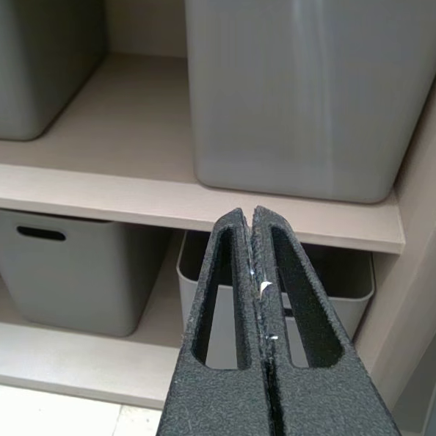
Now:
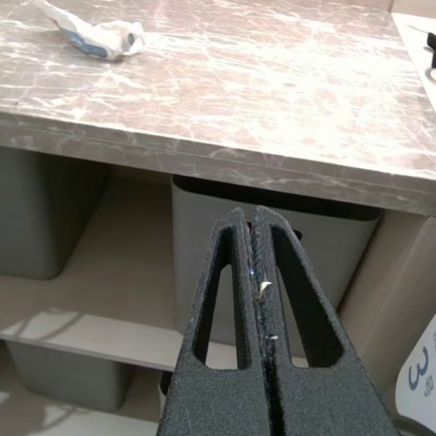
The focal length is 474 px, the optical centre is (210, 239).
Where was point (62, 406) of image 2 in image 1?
[66, 334]
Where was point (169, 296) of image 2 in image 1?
[187, 153]
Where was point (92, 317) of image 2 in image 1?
[87, 177]
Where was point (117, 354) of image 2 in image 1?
[121, 214]
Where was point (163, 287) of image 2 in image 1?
[178, 146]
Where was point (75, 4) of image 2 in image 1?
out of view
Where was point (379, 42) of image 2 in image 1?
out of view
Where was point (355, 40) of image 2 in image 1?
out of view
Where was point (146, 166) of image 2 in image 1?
out of view
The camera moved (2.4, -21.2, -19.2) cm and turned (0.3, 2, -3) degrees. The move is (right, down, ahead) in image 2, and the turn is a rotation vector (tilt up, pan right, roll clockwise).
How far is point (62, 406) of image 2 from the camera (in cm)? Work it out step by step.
Same point in image 1: (66, 334)
Lens distortion: small
Corrected for the turn = (66, 334) rotated by (-0.3, -2, 3) degrees = (43, 329)
Shift in y = 329 - 406 = -77 px
Pixels from centre = 329 - 239 = 90 px
Depth = (focal length · move down - pixels from centre · move ahead) / shift = (474 · (-21.2) - 90 · (-19.2)) / (-77) = (-10048.8 - (-1728)) / (-77) = -8320.8 / (-77) = 108.1 cm
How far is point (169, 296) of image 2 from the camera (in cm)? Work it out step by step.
Same point in image 1: (187, 153)
Lens distortion: small
Corrected for the turn = (187, 153) rotated by (-0.3, -2, 3) degrees = (175, 154)
Shift in y = 154 - 296 = -142 px
Pixels from centre = 154 - 239 = -85 px
Depth = (focal length · move down - pixels from centre · move ahead) / shift = (474 · (-21.2) - (-85) · (-19.2)) / (-142) = (-10048.8 - 1632) / (-142) = -11680.8 / (-142) = 82.3 cm
